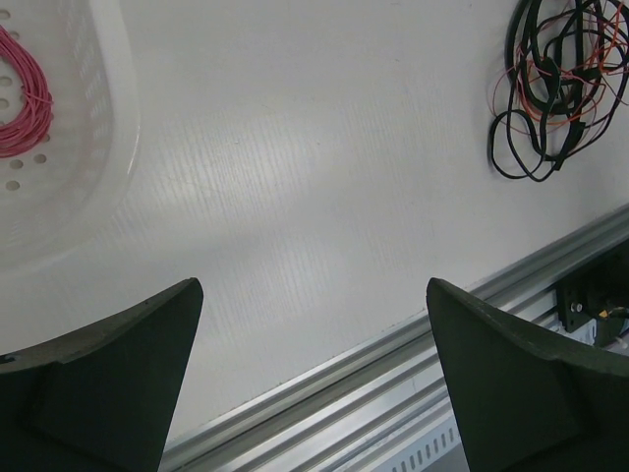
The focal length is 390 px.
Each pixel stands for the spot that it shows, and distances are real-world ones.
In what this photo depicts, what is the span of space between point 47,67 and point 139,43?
5.3cm

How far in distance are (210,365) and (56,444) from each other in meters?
0.227

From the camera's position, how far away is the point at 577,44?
0.414 metres

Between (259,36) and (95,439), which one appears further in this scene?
(259,36)

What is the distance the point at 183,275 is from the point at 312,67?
180 millimetres

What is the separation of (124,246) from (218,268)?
0.064m

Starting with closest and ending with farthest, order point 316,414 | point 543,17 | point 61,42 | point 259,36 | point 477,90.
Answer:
1. point 61,42
2. point 259,36
3. point 316,414
4. point 477,90
5. point 543,17

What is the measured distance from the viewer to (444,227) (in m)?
0.369

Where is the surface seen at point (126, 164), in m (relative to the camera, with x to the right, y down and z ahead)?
(-0.084, -0.034, 0.168)

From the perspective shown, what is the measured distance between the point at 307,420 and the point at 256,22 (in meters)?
0.315

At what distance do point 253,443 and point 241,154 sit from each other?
229 mm

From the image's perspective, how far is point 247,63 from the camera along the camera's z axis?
0.877 ft

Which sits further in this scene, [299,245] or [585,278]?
[585,278]

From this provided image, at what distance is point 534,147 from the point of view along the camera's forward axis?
1.337 ft

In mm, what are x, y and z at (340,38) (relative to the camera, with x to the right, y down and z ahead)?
(18, -156, 295)

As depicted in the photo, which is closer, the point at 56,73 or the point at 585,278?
the point at 56,73

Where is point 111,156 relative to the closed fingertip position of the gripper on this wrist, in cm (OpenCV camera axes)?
(-8.7, -5.4, 1.6)

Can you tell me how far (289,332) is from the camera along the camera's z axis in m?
0.312

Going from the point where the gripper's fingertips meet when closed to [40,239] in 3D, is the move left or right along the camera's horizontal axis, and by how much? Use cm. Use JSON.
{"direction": "left", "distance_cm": 11.6}

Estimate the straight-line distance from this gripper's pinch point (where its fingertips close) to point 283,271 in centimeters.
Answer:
15.4

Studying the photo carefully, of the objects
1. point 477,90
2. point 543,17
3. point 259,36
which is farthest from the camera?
point 543,17

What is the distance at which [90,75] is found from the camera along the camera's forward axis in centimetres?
18.8

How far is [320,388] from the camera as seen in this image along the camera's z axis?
33.4cm

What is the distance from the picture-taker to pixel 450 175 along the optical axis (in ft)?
1.189

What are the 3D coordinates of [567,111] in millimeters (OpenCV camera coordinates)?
(266, -138, 405)

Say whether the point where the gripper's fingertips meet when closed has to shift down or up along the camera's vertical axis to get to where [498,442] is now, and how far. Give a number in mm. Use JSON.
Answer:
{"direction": "down", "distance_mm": 31}

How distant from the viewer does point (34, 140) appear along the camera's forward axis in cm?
21.4
